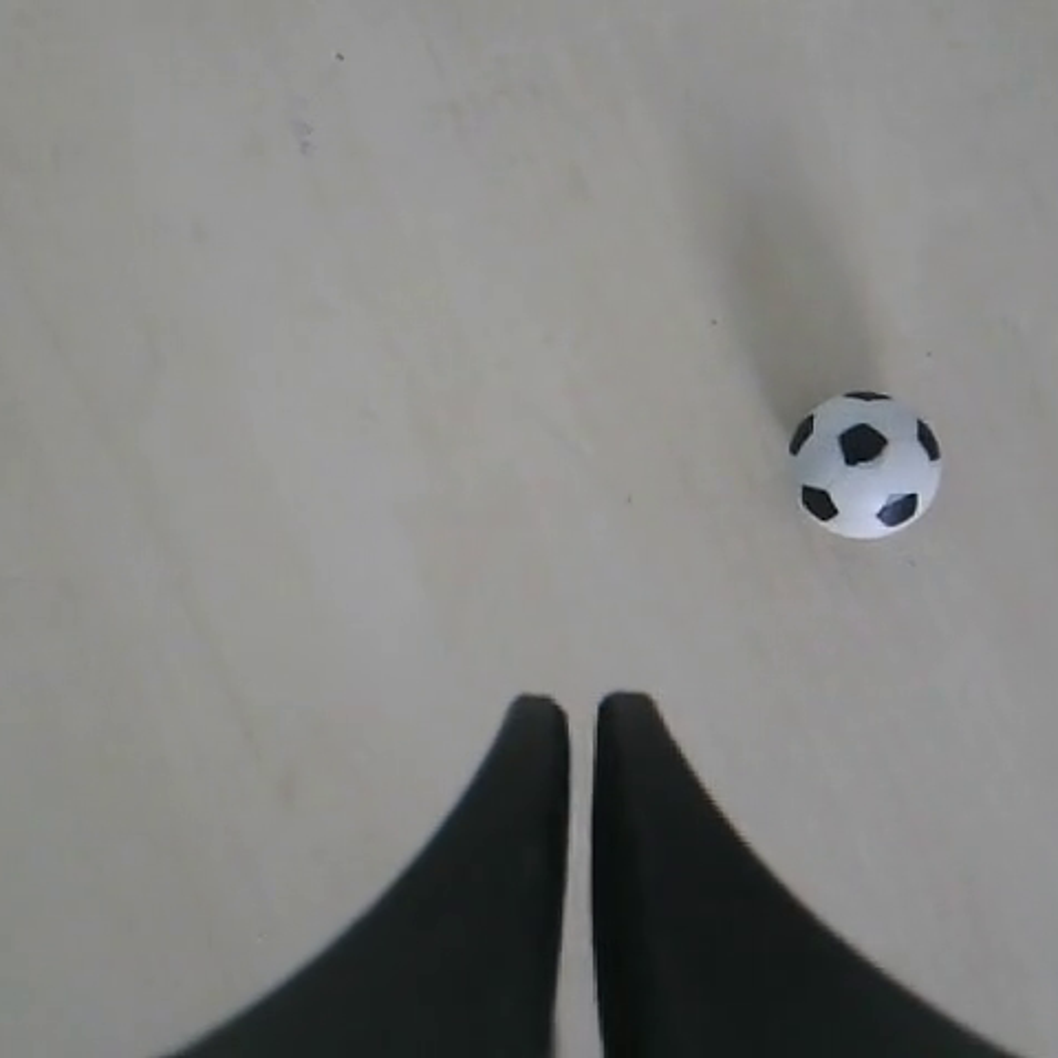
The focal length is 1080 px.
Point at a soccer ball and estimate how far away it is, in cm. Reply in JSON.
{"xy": [865, 452], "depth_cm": 24.4}
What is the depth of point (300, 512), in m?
0.294
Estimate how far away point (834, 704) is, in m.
0.275
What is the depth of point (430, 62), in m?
0.297
